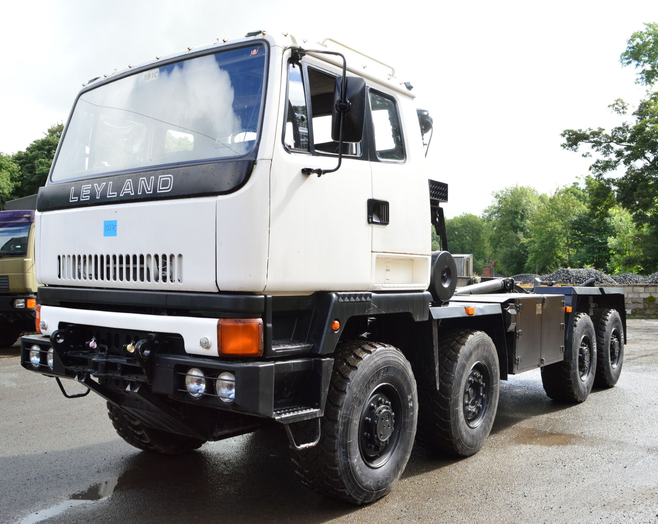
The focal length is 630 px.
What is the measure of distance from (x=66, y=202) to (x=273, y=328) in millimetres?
1749

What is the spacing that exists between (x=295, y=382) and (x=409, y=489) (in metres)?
1.40

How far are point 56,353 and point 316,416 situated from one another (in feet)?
5.85

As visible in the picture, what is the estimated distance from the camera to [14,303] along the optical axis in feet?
37.4

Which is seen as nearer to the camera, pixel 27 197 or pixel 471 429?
pixel 471 429

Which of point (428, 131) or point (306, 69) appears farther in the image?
point (428, 131)

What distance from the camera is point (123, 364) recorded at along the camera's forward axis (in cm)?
372

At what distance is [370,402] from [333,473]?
52 centimetres

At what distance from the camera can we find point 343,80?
365 cm

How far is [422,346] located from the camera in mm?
4758

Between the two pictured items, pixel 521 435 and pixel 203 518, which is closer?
pixel 203 518

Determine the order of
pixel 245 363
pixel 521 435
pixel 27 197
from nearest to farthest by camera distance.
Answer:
pixel 245 363 → pixel 521 435 → pixel 27 197

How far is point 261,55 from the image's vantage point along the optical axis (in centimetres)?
372

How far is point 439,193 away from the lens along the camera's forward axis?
5.51 meters

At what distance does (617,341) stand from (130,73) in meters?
7.13

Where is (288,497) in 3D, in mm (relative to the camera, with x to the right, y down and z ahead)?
(-273, 1584, 4234)

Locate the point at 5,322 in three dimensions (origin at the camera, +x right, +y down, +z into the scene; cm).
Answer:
(-624, 116, 1216)

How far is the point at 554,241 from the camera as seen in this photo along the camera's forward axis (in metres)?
69.5

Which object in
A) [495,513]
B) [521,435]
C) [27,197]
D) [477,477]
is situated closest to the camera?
[495,513]

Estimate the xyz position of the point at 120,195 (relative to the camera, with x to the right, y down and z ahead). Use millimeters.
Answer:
(-1290, -412, 3906)

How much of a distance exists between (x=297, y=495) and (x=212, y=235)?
1955 mm

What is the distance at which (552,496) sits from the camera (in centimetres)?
428

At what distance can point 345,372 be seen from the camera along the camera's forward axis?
386cm
